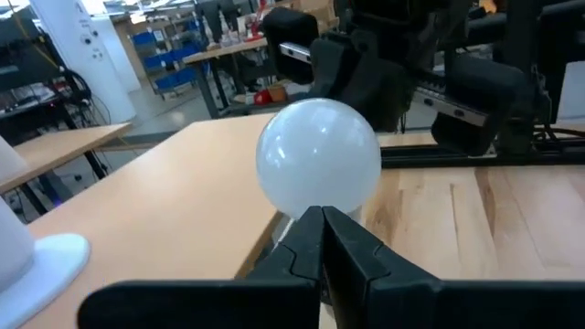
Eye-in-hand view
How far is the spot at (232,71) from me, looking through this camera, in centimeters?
311.6 cm
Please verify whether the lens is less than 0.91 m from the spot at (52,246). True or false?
true
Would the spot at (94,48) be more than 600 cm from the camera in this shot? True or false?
false
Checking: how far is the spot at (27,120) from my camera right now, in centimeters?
195.4 cm
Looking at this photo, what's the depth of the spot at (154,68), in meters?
5.335 m
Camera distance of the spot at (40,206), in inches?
80.5 in
